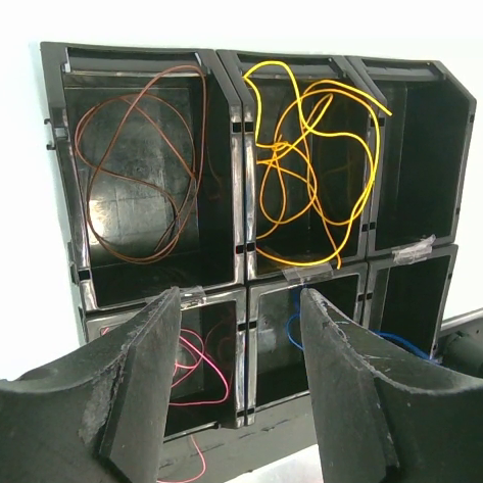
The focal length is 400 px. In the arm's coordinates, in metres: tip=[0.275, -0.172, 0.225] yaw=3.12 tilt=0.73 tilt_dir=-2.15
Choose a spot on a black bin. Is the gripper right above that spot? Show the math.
Black bin: at (132, 213)
Going straight down, the gripper lands at: (132, 205)
Gap right in the picture ≈ -0.001 m
Gap up in the picture ≈ -0.007 m
Picture right, in the arm's axes = (cos(yaw), sin(yaw)) = (cos(3.12), sin(3.12)) = (-1.000, 0.022)
Picture up, in the arm's axes = (-sin(yaw), cos(yaw)) = (-0.022, -1.000)
Move = gap right · picture right + gap up · picture up = -0.001 · (-1.000, 0.022) + (-0.007) · (-0.022, -1.000) = (0.001, 0.007) m
Goal = tip + move = (0.275, -0.172) + (0.001, 0.007) = (0.276, -0.165) m
Length of the move = √(0.001² + 0.007²) = 0.007 m
Lined up (within 0.02 m)? 0.007 < 0.02, so yes
